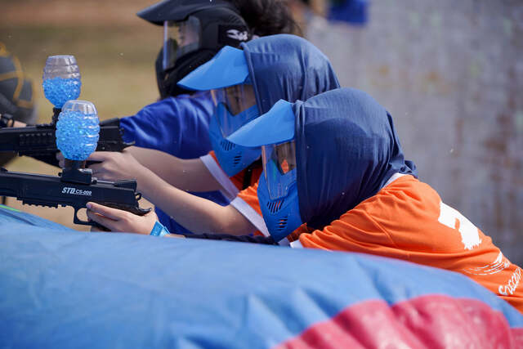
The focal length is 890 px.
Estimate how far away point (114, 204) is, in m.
1.300
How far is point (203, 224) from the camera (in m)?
1.521
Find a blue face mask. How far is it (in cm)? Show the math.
Pixel: (281, 205)
Opposite edges: (272, 161), (283, 238)
Span in the image = √((283 − 272)² + (238 − 161)²) = 78 px
True span ≈ 11.7 cm
Distance = focal length × true span / span in the image = 890 × 11.7 / 78 = 133.5 cm
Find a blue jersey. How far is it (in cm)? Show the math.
Pixel: (174, 136)
Opposite edges: (167, 98), (187, 230)
Span in the image = √((187 − 167)² + (230 − 98)²) = 134 px
True span ≈ 27.5 cm
Distance = focal length × true span / span in the image = 890 × 27.5 / 134 = 182.6 cm
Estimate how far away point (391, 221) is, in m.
1.173
